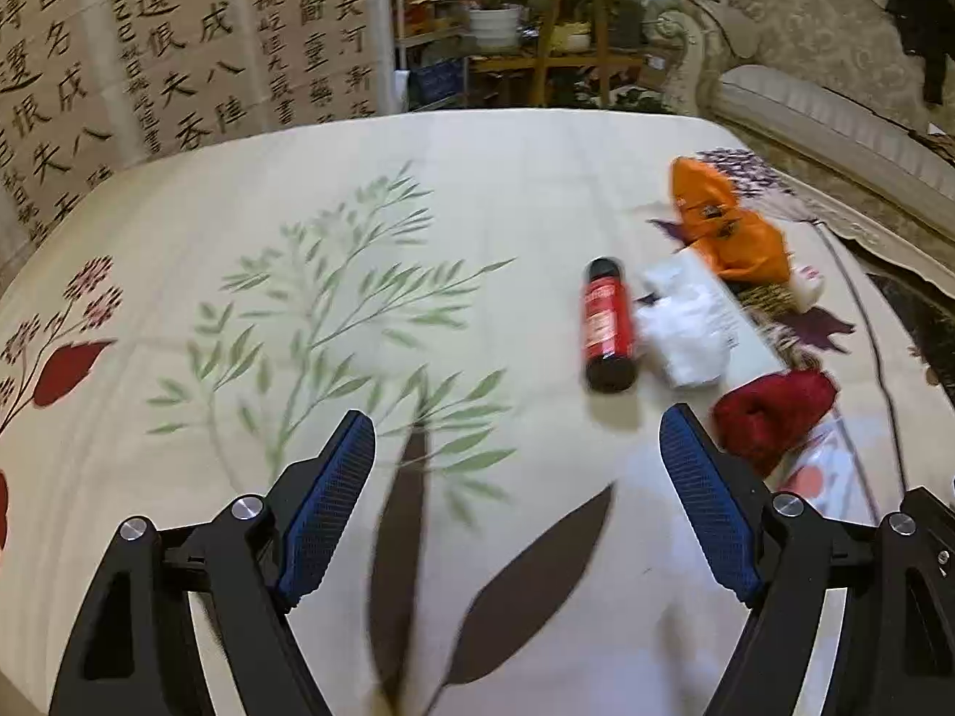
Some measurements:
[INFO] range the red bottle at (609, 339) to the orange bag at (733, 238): 97mm
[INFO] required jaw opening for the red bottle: 21mm
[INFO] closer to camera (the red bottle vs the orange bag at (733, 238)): the red bottle
